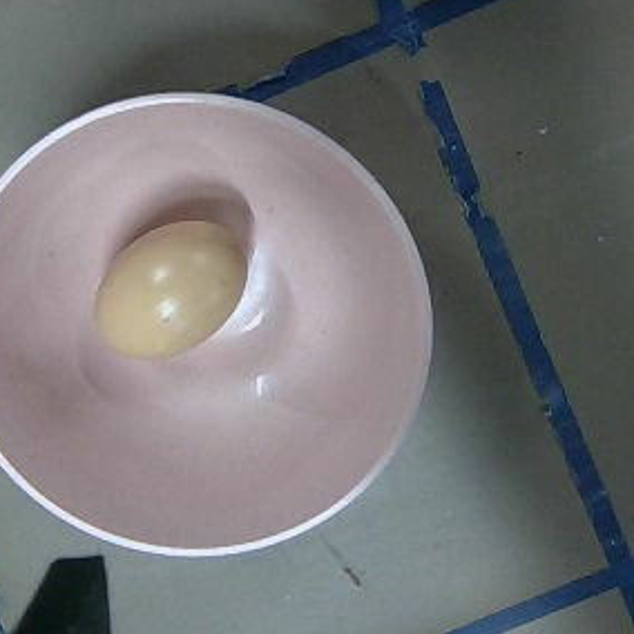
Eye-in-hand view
Question: Before I do anything, I need to know how wide the small tan-brown oval egg is.
A) 215 millimetres
B) 56 millimetres
C) 109 millimetres
Answer: B)

Question: Tell me how far into the scene the small tan-brown oval egg sits, measured from the camera.
A) 570 millimetres
B) 353 millimetres
Answer: B)

